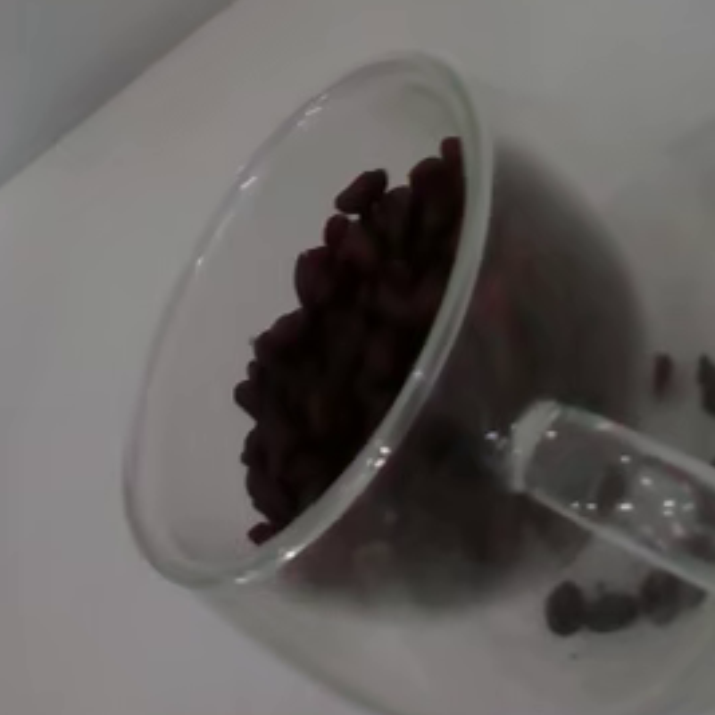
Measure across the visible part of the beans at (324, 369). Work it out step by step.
True size ≈ 6.6 cm
Edge pixels: (253, 504), (448, 138)
Size in the image = √((448 - 253)² + (504 - 138)²) = 415 px
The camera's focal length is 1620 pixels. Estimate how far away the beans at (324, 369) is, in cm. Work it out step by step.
Depth = focal length · true size / size in the image = 1620 · 6.6 / 415 = 25.8 cm
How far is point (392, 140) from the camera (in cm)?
26.1
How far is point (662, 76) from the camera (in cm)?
32.4
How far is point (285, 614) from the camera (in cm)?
23.3
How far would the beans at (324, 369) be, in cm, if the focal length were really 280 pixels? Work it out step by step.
Depth = focal length · true size / size in the image = 280 · 6.6 / 415 = 4.5 cm
